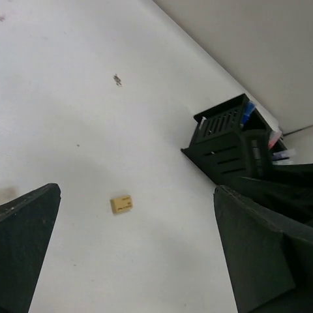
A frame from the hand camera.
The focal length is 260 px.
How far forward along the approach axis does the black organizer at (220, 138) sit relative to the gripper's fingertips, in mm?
Approx. 238 millimetres.
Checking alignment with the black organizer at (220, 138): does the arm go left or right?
Right.
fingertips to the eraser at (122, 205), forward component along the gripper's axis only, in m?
Approx. 0.116 metres.
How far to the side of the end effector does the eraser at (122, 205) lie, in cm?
3.0 centimetres to the left.
